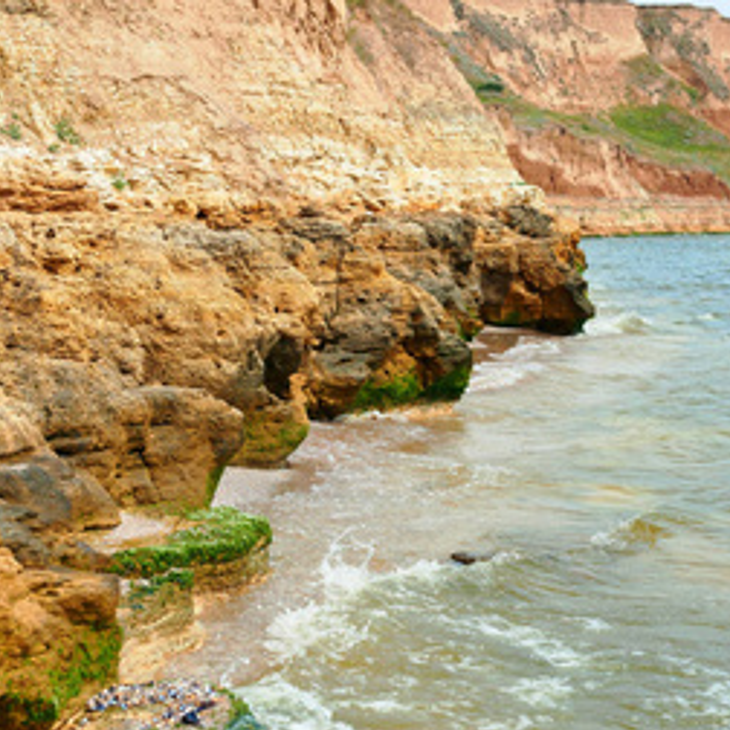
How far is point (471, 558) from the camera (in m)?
9.125
